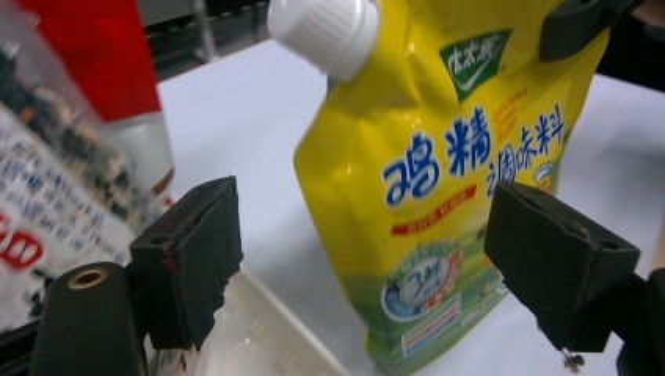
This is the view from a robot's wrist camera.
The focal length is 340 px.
<question>How far apart, point to point, are the point at column 411, row 176 and the point at column 477, row 101 (meters)?</question>
<answer>Estimated: 0.037 meters.</answer>
<question>Between the point at column 410, row 196 and the point at column 33, row 207, what's the distance (meters)?</question>
<answer>~0.123 meters</answer>
<question>how much deeper in the frame is the point at column 642, row 168 than the point at column 477, row 101
Answer in meters.</question>
<answer>Around 0.196 meters deeper.</answer>
<question>Camera-to-point at column 411, row 176 range (meters)?</question>
<answer>0.115 meters.</answer>
<question>What is the true 3D distance from the point at column 18, row 25 to the point at column 642, row 168 (meters)?</question>
<answer>Somewhere around 0.453 meters.</answer>
<question>Guess how far the point at column 486, row 279 is from the lens. Answer in meters.</question>
<answer>Roughly 0.176 meters from the viewpoint.</answer>
